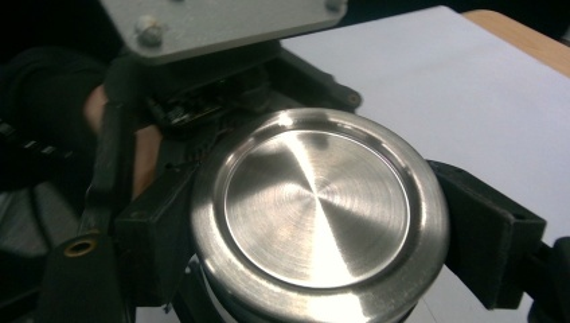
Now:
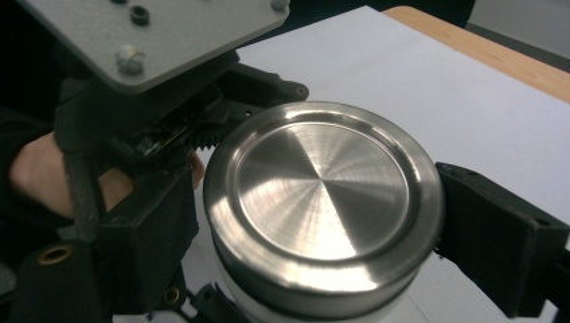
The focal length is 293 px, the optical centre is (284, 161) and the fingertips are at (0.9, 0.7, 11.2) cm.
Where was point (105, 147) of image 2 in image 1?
[145, 105]
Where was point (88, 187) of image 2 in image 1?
[115, 138]
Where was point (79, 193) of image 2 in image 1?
[106, 141]
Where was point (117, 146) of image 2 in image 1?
[151, 108]
